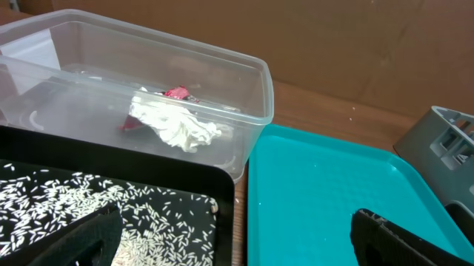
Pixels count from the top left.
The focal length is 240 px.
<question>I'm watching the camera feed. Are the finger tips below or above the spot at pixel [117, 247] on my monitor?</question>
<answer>In the photo, the finger tips are above the spot at pixel [117, 247].</answer>
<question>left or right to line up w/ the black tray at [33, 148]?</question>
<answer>Confirmed: left.</answer>
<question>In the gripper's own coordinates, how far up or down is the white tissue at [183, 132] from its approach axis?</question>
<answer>It's 1.8 in down.</answer>
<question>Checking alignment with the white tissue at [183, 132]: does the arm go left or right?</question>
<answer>Left, no doubt.</answer>
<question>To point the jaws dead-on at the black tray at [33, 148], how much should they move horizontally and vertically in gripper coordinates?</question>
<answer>Go 8.3 in left and 2.0 in down.</answer>
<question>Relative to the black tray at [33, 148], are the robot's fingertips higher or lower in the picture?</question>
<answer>The robot's fingertips are lower in the picture.</answer>
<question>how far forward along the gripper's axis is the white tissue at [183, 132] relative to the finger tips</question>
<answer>6.8 in in the pointing direction.</answer>
